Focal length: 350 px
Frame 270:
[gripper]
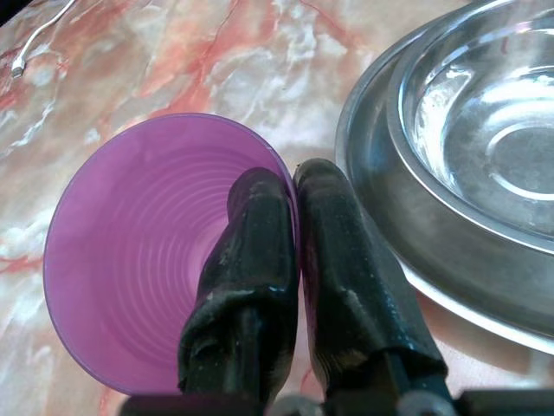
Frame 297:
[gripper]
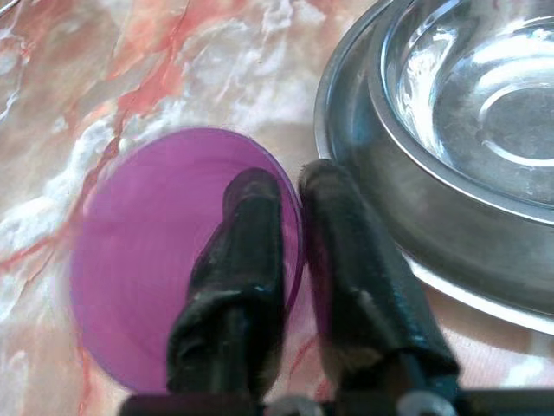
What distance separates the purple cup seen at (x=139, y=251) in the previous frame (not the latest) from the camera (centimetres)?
~13.4 cm
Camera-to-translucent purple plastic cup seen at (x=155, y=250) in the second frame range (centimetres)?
~14.8 cm
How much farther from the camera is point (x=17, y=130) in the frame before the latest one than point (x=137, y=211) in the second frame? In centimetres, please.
22.6 cm
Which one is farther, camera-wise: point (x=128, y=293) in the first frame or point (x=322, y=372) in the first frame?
Point (x=128, y=293) in the first frame
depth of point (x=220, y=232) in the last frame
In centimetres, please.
~7.3 cm
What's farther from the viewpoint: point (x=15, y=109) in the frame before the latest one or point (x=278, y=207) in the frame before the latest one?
Point (x=15, y=109) in the frame before the latest one
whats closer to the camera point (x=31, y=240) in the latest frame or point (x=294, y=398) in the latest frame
Point (x=294, y=398) in the latest frame
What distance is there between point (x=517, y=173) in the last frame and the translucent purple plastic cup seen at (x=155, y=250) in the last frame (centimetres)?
~15.6 cm
